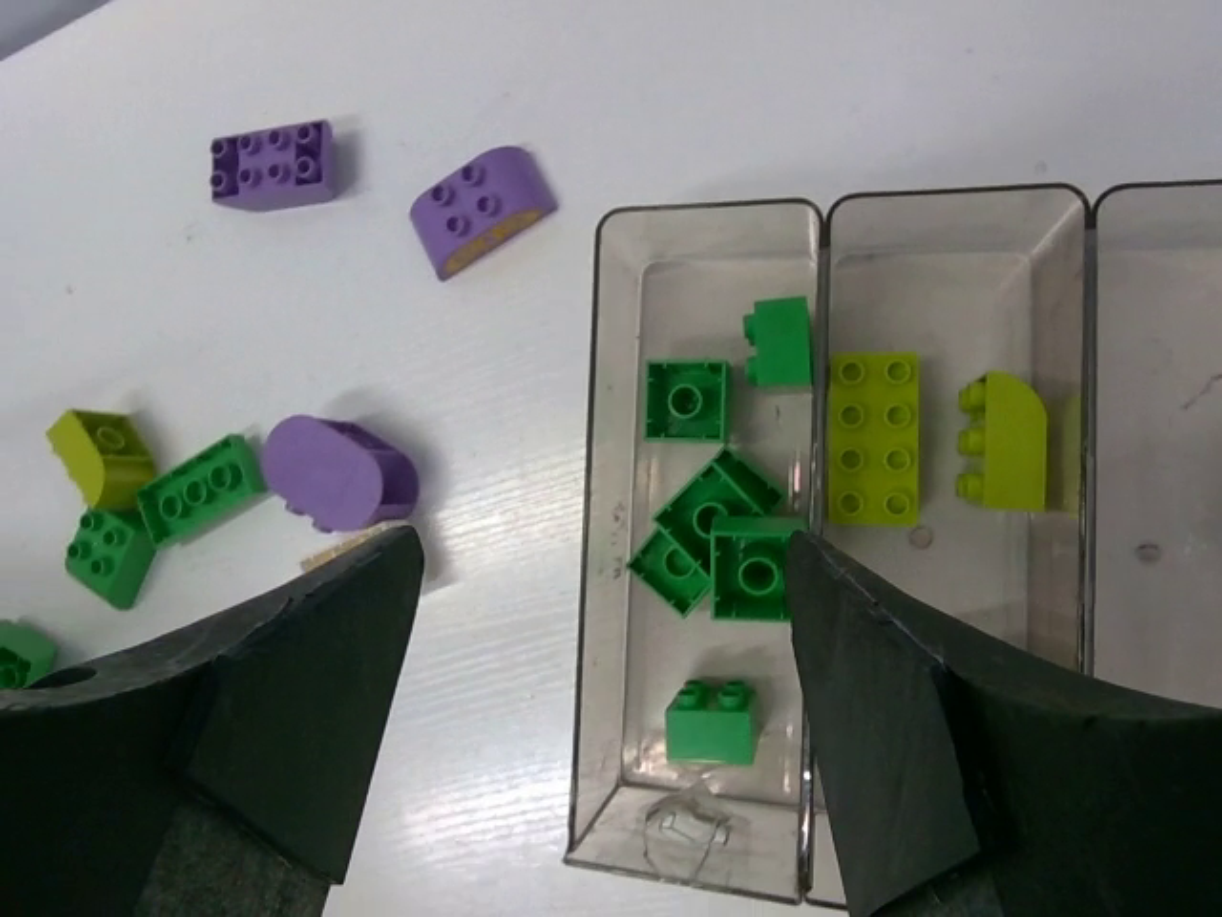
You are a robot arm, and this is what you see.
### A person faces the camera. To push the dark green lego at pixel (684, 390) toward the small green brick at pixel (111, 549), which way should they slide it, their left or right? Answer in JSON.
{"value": "right"}

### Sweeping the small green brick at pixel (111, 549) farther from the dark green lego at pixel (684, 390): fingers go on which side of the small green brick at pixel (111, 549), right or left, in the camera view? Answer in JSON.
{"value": "right"}

